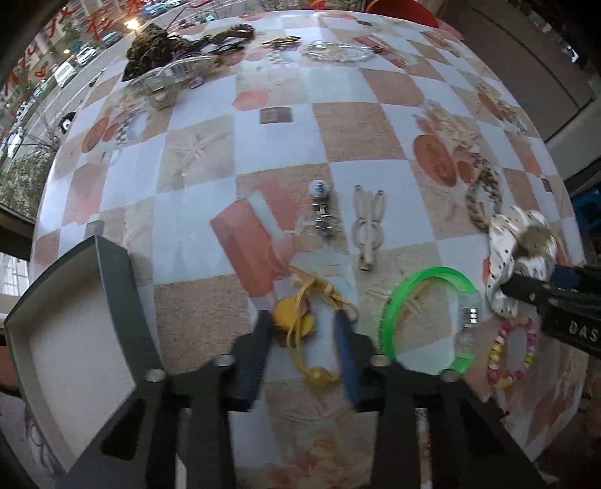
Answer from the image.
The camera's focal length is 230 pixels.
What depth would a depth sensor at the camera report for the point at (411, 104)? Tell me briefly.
0.173 meters, roughly.
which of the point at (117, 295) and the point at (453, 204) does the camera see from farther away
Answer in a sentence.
The more distant is the point at (453, 204).
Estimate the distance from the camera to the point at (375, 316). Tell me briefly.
Roughly 0.131 meters.
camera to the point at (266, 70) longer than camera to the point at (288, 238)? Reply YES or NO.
YES.
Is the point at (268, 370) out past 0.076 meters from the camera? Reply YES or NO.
YES.
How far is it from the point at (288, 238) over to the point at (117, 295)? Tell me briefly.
0.110 meters or so.
